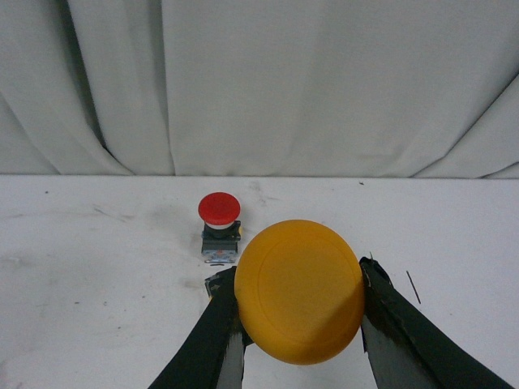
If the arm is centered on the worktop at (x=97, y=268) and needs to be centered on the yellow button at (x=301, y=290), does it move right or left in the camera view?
right
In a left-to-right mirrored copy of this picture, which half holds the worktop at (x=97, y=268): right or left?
right
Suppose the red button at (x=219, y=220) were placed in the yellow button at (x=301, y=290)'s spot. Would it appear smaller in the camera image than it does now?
no
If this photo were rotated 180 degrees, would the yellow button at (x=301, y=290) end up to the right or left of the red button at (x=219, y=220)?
left
